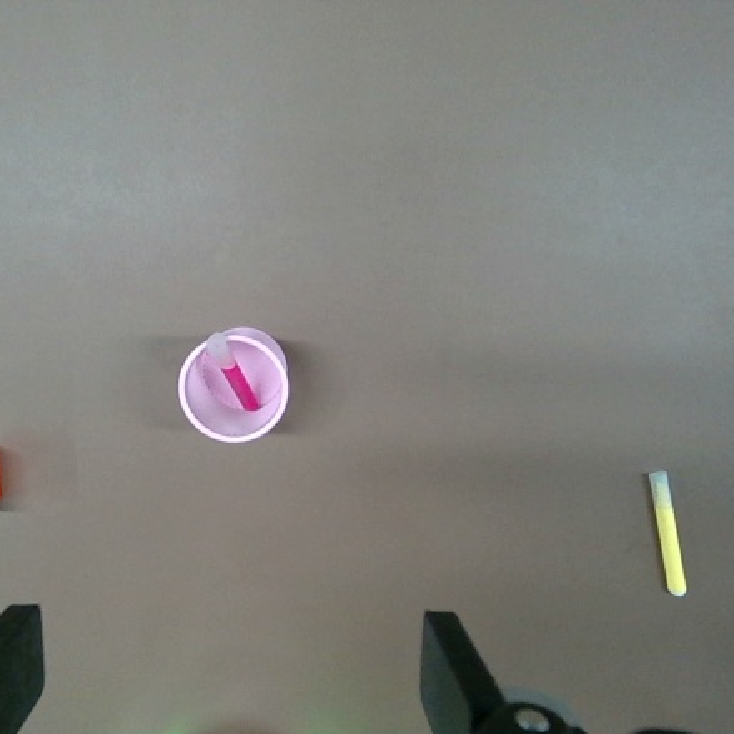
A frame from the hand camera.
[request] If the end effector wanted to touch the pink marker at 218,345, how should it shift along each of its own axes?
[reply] 1.3 in to the left, then 3.1 in up, then 13.8 in forward
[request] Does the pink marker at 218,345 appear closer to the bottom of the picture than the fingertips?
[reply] no
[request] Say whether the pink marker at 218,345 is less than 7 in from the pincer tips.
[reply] no
